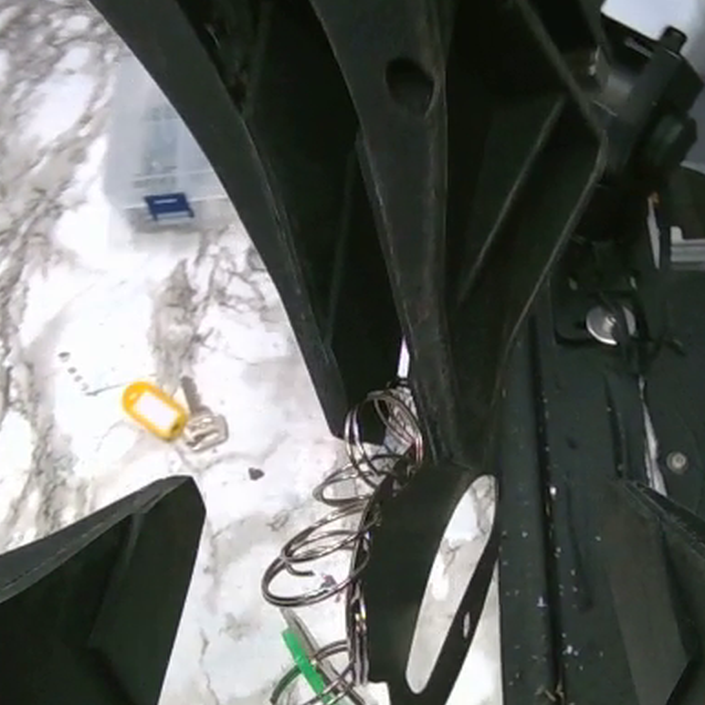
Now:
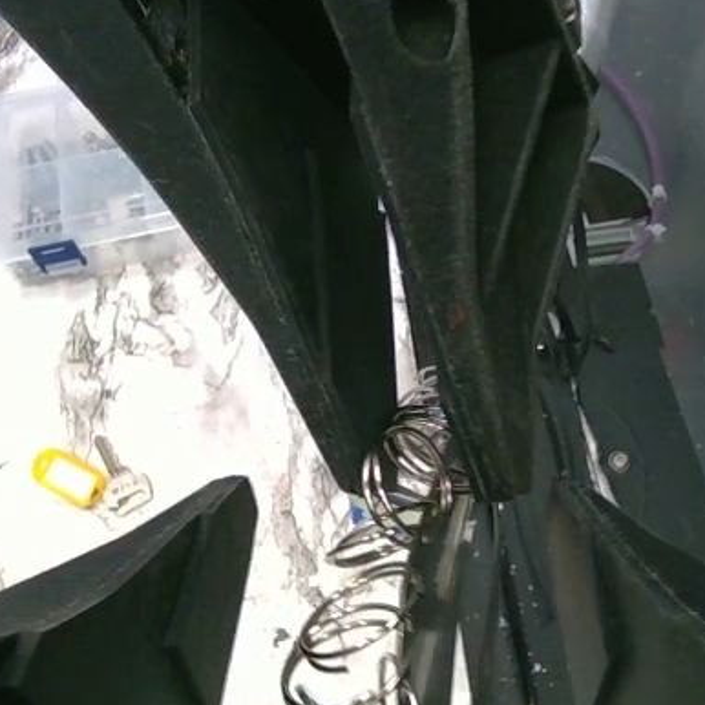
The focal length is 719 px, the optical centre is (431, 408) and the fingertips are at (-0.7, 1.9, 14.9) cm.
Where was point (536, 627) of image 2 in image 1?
[573, 610]
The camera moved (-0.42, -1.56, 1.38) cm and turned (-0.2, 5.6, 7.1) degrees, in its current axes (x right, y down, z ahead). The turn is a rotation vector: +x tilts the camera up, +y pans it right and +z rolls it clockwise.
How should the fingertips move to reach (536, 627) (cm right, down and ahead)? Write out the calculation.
Same point in image 1: (573, 610)
Lens distortion: small
With the camera's turn undone = (573, 610) rotated by (0.2, -5.6, -7.1) degrees = (524, 590)
Parallax in y = 590 - 627 = -37 px
Pixels from centre = 590 - 408 = 182 px
Depth = (focal length * move down - pixels from centre * move ahead) / parallax = (719 * (-1.56) - 182 * 1.38) / (-37) = (-1121.64 - 251.16) / (-37) = -1372.8 / (-37) = 37.1 cm
Right of the camera = (x - centre x) * depth / focal length = (536 - 431) * 37.1 / 719 = 5.4 cm
Down from the camera = (y - centre y) * depth / focal length = (627 - 408) * 37.1 / 719 = 11.3 cm
Offset = (right, down, depth) - fingertips = (5.4, 11.3, 37.1) - (-0.7, 1.9, 14.9) = (6.1, 9.4, 22.2) cm
Would the fingertips close on that exact spot? no
